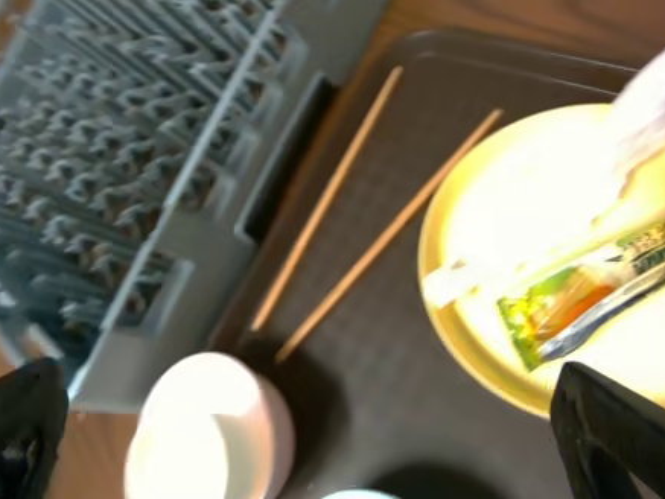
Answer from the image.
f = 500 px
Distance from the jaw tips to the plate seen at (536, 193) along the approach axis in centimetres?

I'd say 20.6 centimeters.

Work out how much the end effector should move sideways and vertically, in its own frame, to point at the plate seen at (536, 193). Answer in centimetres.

Move the gripper 13.9 centimeters to the right and 3.6 centimeters down.

